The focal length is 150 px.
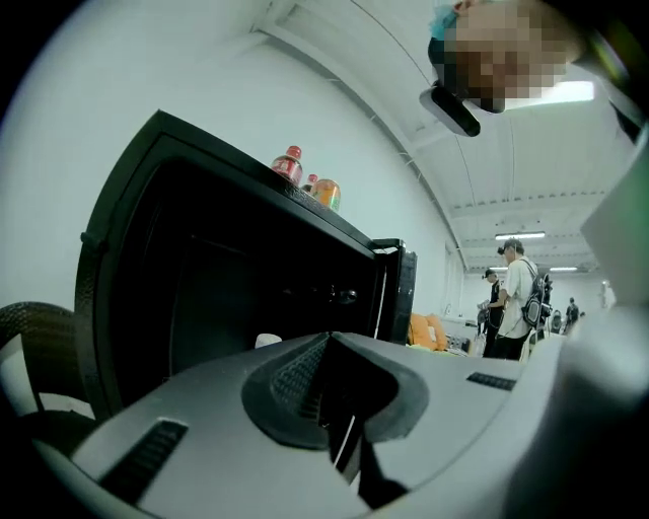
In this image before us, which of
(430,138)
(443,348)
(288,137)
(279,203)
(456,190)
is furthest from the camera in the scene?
(456,190)

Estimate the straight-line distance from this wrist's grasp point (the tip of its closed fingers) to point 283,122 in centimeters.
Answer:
103.1

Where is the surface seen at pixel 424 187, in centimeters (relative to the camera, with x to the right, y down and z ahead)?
(150.1, -107.4, 192.3)

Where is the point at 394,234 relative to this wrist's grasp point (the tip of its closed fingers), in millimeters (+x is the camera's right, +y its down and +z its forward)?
(632, -271, 1185)

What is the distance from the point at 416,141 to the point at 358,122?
2.379 ft

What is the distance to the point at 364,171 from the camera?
1075 mm

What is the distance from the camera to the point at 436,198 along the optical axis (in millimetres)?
1954

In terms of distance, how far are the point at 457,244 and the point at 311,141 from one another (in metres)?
3.91

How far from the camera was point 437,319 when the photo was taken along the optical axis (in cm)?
170.4

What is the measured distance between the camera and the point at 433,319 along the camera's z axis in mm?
1673

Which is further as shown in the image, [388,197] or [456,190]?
[456,190]

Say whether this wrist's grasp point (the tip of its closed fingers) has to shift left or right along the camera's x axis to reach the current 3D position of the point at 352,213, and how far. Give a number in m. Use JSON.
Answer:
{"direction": "right", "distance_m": 0.180}

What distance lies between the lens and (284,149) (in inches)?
27.16

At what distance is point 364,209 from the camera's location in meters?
1.05

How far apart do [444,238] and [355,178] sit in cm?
257.4

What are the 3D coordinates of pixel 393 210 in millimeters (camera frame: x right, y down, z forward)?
(647, -448, 1305)

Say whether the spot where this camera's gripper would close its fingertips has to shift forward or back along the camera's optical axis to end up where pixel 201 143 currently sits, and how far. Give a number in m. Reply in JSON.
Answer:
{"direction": "back", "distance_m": 0.029}

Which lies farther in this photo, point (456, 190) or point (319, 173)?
point (456, 190)

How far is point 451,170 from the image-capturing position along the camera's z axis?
1.56m

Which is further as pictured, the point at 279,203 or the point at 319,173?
the point at 319,173

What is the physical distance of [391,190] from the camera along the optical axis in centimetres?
130.8

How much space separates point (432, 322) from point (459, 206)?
208.8cm

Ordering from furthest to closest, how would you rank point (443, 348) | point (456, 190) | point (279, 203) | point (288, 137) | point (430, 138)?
point (456, 190) > point (443, 348) > point (430, 138) > point (288, 137) > point (279, 203)

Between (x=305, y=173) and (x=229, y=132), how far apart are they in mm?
434

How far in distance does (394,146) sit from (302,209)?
201.6cm

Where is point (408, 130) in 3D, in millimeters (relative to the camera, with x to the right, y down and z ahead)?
(959, -1464, 1302)

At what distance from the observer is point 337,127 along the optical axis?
92.9 centimetres
